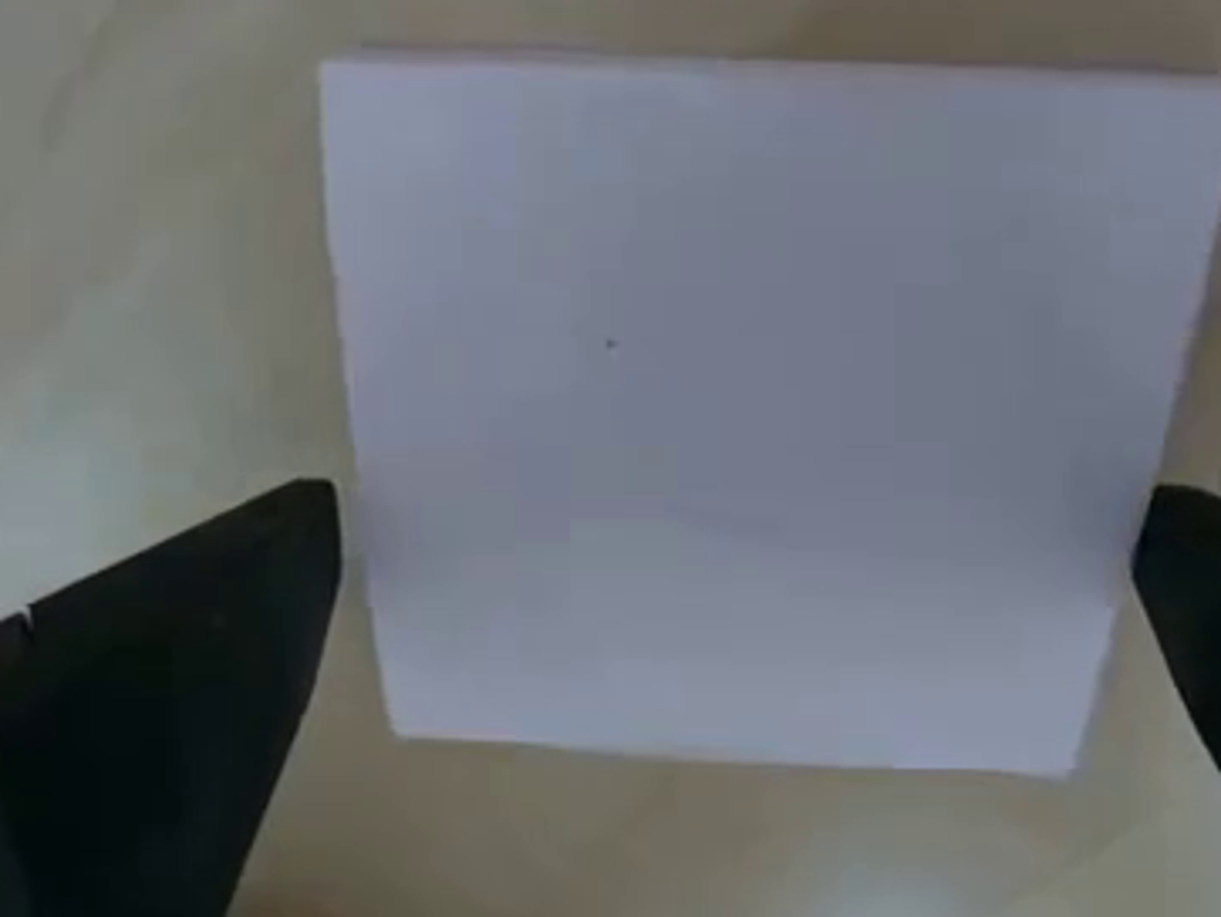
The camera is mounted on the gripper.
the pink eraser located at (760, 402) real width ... 76 millimeters.
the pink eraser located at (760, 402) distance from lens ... 101 millimeters.
